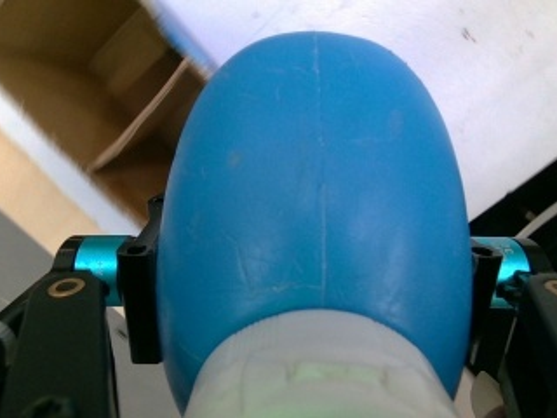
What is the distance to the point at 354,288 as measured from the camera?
2.57 inches

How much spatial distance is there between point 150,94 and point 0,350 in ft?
1.173

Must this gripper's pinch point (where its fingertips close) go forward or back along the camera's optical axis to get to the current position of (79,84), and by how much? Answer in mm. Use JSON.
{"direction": "forward", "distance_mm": 209}

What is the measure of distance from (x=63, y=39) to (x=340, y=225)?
333 mm

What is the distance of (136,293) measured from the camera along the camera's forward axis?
0.081 meters

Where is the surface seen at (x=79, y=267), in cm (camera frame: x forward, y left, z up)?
(8.1, 4.5, -1.3)

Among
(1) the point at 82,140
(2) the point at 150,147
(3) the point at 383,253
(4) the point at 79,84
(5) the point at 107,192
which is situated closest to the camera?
(3) the point at 383,253

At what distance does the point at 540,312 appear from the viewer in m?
0.069

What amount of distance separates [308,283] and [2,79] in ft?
0.850

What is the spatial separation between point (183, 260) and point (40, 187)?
0.421 meters

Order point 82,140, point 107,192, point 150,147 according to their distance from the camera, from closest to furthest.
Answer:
point 107,192, point 82,140, point 150,147

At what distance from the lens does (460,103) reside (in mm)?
385

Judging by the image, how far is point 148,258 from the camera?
80 mm

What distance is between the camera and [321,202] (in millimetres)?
68

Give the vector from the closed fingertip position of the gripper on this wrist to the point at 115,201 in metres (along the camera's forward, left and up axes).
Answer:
(0.123, 0.108, 0.011)

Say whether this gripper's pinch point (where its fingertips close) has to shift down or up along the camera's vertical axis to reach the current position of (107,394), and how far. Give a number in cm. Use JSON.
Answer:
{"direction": "down", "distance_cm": 1.9}

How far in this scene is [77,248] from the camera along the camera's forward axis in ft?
0.277

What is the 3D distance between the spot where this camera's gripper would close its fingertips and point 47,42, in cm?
29.1

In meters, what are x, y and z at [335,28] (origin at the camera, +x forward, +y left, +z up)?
(0.363, -0.054, 0.173)

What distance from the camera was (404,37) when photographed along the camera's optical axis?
0.366m

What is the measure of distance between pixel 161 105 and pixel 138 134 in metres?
0.034

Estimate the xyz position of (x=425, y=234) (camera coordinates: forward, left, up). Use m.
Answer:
(0.071, -0.027, -0.005)

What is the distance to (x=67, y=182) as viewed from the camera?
40.6 cm

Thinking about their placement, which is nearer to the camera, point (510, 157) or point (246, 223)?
point (246, 223)

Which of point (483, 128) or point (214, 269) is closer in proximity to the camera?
point (214, 269)

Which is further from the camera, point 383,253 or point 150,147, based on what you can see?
point 150,147

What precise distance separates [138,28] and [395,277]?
391 mm
